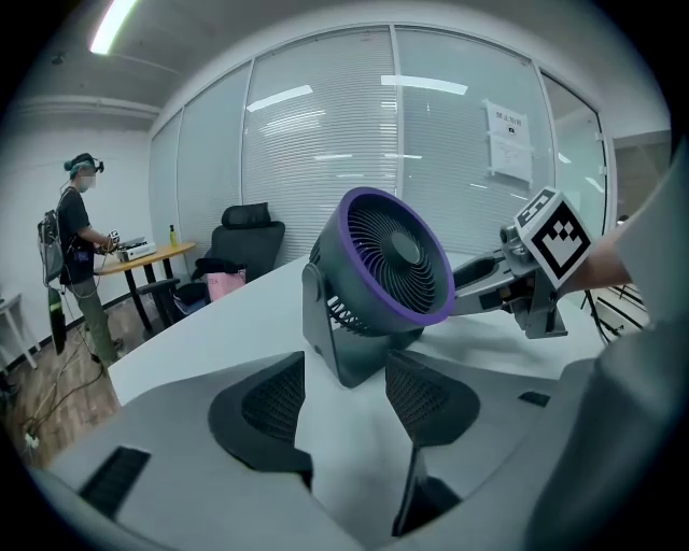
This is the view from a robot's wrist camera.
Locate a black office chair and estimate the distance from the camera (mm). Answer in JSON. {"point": [247, 228], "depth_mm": 958}
